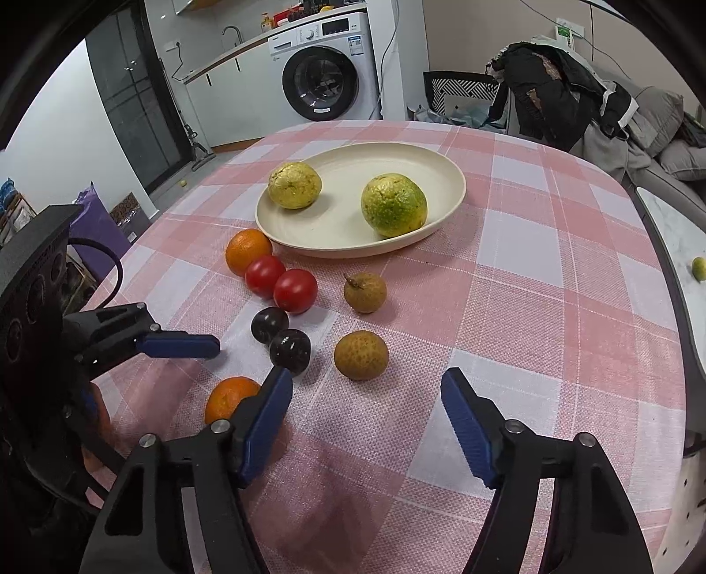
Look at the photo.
Would a robot that picked up the washing machine near column 329, row 94 and carried it to the cream plate near column 332, row 228 need to move it farther from the camera or closer to the camera?
=> closer
The washing machine near column 329, row 94 stays put; to reach it, must the glossy red tomato near column 295, row 288 move farther from the camera or closer to it?
=> farther
Looking at the gripper camera image, is the glossy red tomato near column 295, row 288 wider than 50 millimeters? (Y/N)
=> N
Which direction in the image, down or up, should the washing machine near column 329, row 94 be moved toward the glossy red tomato near column 295, row 288?
=> down
If the washing machine near column 329, row 94 were slid to the cream plate near column 332, row 228, which way would it move in the image, down or up?
=> down
